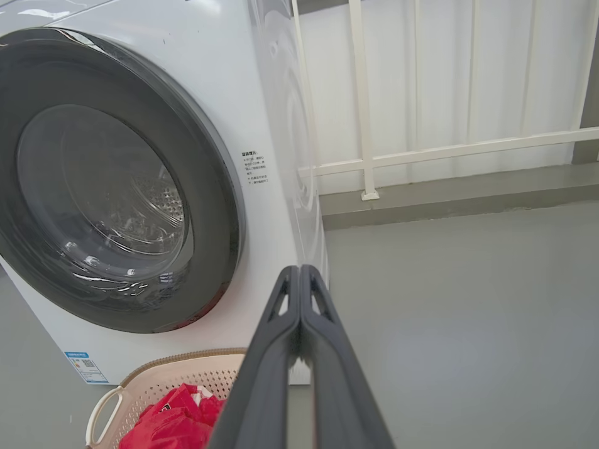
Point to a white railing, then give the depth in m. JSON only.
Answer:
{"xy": [485, 147], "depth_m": 1.147}

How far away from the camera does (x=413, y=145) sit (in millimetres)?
1230

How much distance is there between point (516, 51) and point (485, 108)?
7.97 inches

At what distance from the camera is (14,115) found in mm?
410

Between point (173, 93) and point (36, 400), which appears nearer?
point (173, 93)

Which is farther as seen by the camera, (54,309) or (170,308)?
(54,309)

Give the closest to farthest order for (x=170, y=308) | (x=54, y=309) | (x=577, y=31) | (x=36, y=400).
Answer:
(x=170, y=308)
(x=54, y=309)
(x=36, y=400)
(x=577, y=31)

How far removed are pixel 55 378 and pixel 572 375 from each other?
1.164 metres

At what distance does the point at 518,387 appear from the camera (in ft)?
1.804

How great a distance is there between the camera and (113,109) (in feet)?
1.271

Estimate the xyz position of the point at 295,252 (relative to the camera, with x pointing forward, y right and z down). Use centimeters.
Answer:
(47.6, -0.8, 4.2)

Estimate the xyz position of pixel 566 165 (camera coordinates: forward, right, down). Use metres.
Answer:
(1.215, 1.040, -0.231)

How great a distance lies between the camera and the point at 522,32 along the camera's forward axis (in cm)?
104.2

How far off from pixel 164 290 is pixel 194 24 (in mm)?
396

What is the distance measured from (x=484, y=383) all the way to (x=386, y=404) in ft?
0.603

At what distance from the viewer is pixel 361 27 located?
1008 millimetres

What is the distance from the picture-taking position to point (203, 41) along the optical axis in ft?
1.190

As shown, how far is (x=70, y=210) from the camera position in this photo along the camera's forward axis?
1.792 feet
